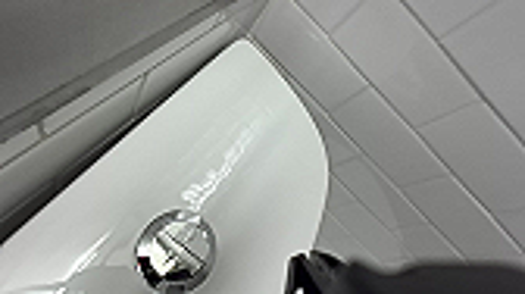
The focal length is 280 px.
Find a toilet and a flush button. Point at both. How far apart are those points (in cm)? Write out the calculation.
Toilet: at (220, 161), depth ≈ 26.3 cm
Flush button: at (176, 245), depth ≈ 21.6 cm
Gap in the image plane ≈ 7.0 cm
Depth gap = 26.3 − 21.6 = 4.7 cm
Straight-line distance = √(gap in the image plane² + depth gap²) = √(7.0² + 4.7²) = 8.4 cm
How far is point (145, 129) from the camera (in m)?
0.241
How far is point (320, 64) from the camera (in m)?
0.354
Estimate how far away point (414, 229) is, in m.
0.443
